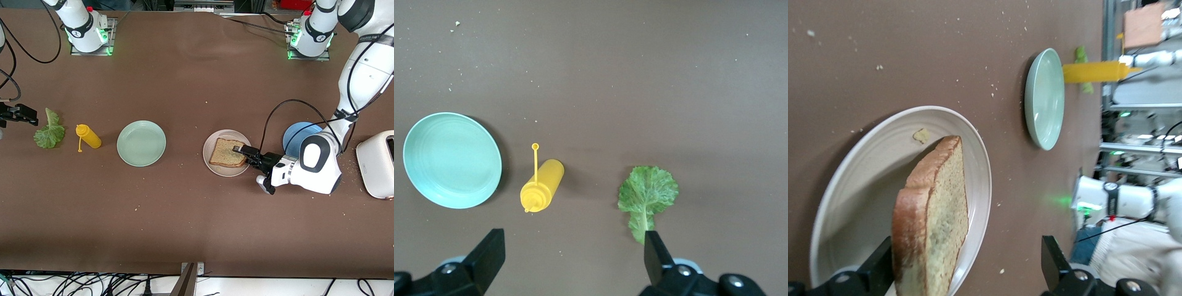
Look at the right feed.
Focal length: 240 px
Left or right of the claw is the plate located at (862, 179)?
Answer:
left
In the image from the wrist camera, what shift lines the gripper up on the slice located at (932, 222)? I need it in centimetres.
Answer:
2.3 left, 1.9 up
you need to point at the plate located at (862, 179) - up or down in your camera picture?
Answer:
up
